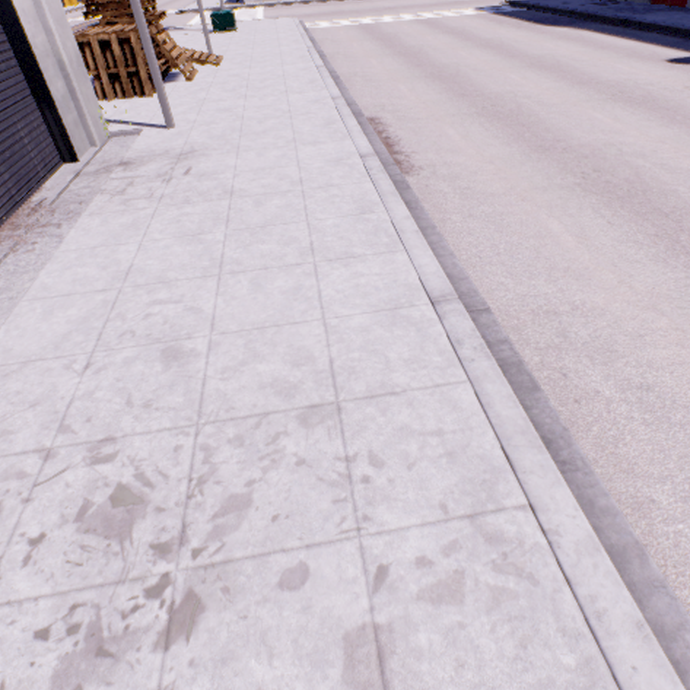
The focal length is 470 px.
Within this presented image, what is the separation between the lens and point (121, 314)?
5.61 meters

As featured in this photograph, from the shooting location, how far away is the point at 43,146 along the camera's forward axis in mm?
9474

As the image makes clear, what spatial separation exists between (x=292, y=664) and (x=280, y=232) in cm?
537

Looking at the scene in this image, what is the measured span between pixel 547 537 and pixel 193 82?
17.8 meters

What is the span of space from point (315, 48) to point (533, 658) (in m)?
24.3

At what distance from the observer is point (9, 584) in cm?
337

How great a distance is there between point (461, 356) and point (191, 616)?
302 cm

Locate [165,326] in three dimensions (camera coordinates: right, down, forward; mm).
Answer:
(-2040, -247, 5379)

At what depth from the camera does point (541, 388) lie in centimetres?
452

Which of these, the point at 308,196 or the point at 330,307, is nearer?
the point at 330,307

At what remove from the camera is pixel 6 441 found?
430 centimetres

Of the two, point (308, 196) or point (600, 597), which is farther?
point (308, 196)

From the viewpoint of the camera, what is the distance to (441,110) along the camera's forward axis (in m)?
12.1

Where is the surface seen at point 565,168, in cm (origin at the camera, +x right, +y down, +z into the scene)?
(424, -343, 859)

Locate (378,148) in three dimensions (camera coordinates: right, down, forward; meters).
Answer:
(0.75, -4.40, 9.96)

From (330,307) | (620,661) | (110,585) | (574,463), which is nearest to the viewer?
(620,661)

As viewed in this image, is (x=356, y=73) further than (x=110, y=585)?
Yes

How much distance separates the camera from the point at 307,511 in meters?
3.57

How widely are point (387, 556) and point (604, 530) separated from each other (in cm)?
161

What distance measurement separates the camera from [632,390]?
4.49 meters

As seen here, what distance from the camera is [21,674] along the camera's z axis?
2.98 meters

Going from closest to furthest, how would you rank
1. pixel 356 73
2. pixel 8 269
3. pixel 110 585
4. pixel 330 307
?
1. pixel 110 585
2. pixel 330 307
3. pixel 8 269
4. pixel 356 73

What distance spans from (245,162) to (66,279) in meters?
4.45
